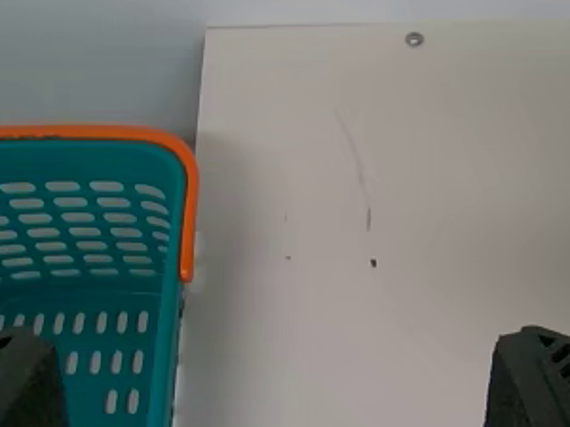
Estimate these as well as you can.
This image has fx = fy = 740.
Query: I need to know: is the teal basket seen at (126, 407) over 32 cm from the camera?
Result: Yes
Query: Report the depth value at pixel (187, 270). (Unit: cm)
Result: ~42.9 cm
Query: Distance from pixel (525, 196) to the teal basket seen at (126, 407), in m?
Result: ~0.332 m
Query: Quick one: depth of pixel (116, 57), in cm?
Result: ~62.7 cm
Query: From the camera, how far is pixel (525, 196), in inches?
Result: ~19.9 in
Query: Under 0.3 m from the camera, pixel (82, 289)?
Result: No
